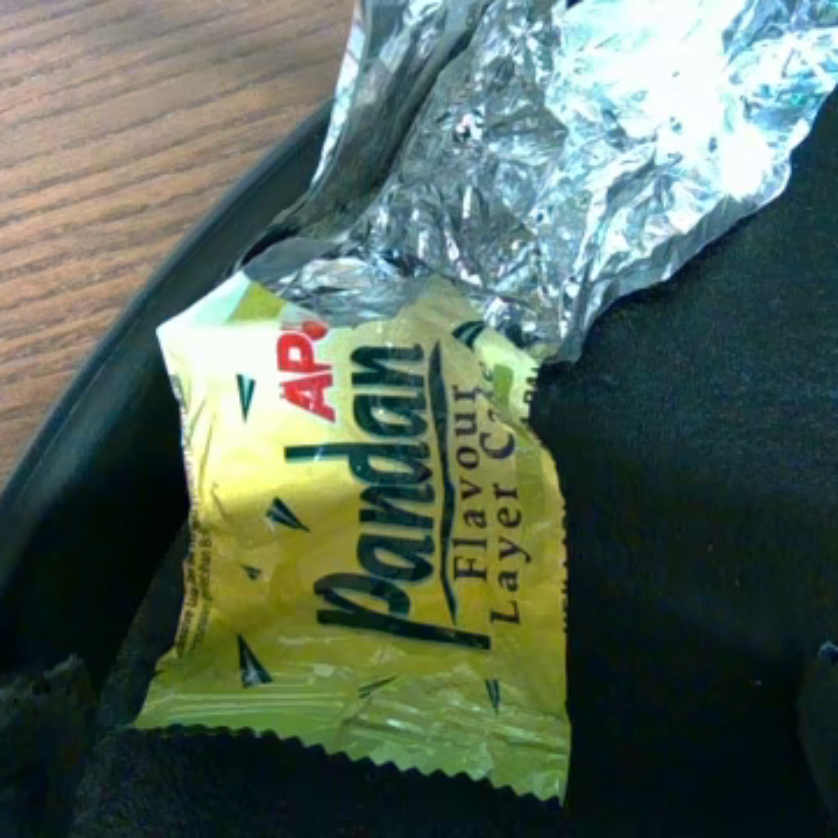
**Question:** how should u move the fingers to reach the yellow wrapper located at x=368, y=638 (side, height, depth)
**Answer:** left: 1 centimetre / up: 1 centimetre / back: 0 centimetres

